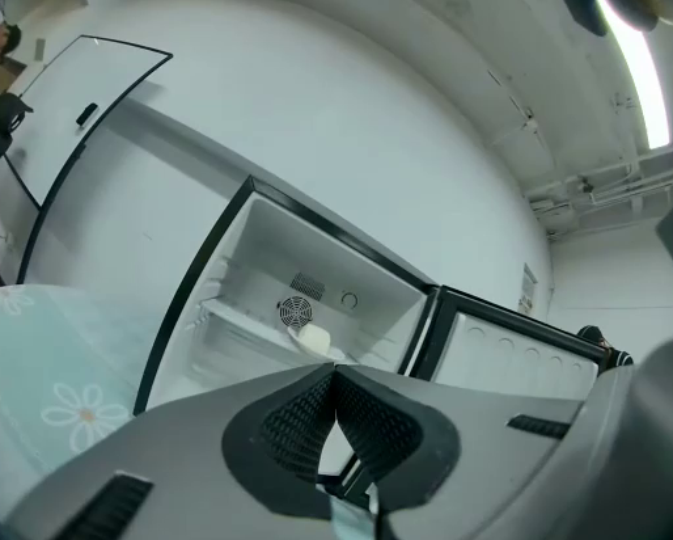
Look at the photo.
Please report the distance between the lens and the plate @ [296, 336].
about 36.2cm
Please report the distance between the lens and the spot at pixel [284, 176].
about 75.5cm
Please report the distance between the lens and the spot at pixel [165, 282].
about 67.2cm
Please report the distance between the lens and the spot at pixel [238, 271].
about 43.8cm
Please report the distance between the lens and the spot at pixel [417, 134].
about 103.4cm
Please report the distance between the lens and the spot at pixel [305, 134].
about 79.2cm
